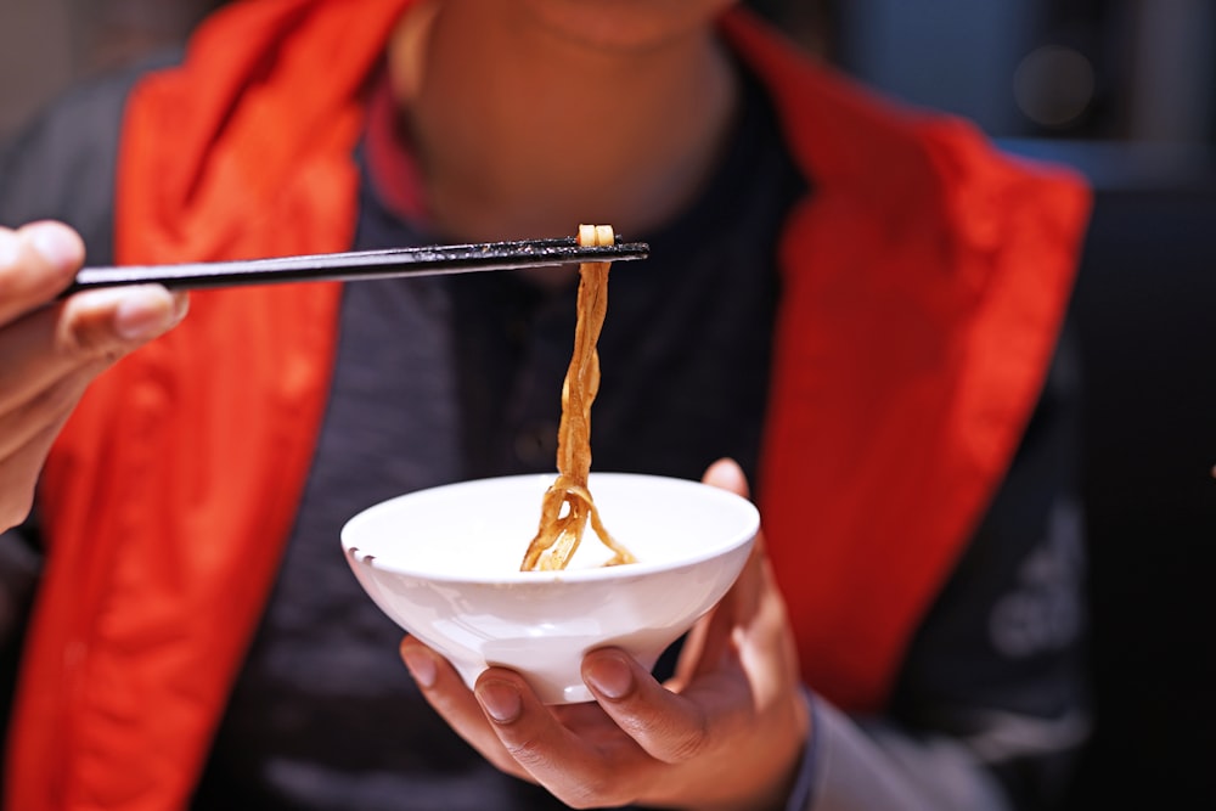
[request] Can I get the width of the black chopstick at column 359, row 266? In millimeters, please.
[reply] roughly 7 mm
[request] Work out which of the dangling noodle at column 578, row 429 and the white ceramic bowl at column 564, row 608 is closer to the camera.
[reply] Looks like the white ceramic bowl.
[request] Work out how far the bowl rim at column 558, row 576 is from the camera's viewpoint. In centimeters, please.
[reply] It's about 44.1 cm away.
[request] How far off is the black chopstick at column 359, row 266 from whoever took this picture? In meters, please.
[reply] Estimated at 0.462 m.
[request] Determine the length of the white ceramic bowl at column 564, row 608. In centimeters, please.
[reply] 10.6 cm or so.
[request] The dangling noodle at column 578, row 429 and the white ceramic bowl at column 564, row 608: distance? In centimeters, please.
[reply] Estimated: 9.8 cm.
